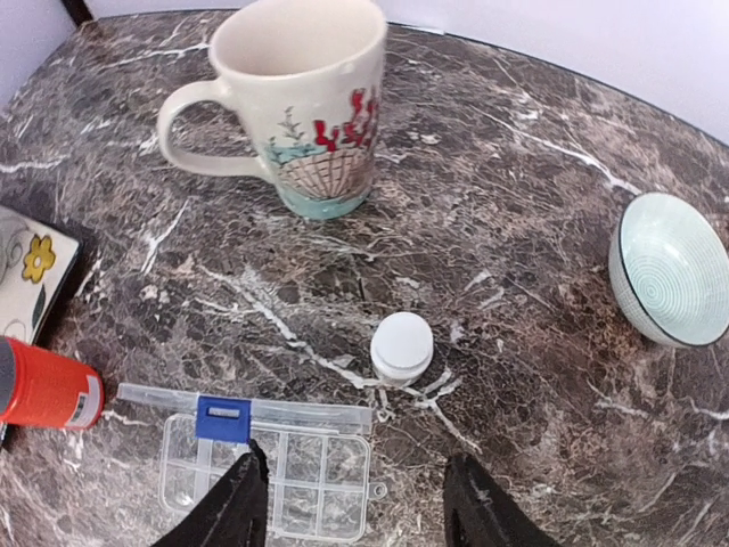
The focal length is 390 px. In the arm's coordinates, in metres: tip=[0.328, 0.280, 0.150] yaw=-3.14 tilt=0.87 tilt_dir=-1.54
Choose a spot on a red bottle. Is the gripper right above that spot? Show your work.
Red bottle: at (49, 390)
Where the gripper would land: (363, 455)
Error right in the image: about -0.189 m
Error up in the image: about 0.018 m
Image right, in the arm's axes = (cos(yaw), sin(yaw)) = (cos(-3.14), sin(-3.14)) = (-1.000, -0.002)
Image up, in the arm's axes = (-sin(yaw), cos(yaw)) = (0.002, -1.000)
Move = error right * image right + error up * image up = -0.189 * (-1.000, -0.002) + 0.018 * (0.002, -1.000) = (0.189, -0.018) m
New position = tip + move = (0.328, 0.280) + (0.189, -0.018) = (0.517, 0.262) m
Length of the move = sqrt(0.189^2 + (-0.018)^2) = 0.190 m
Lined up (within 0.02 m)? 0.190 >= 0.02, so no
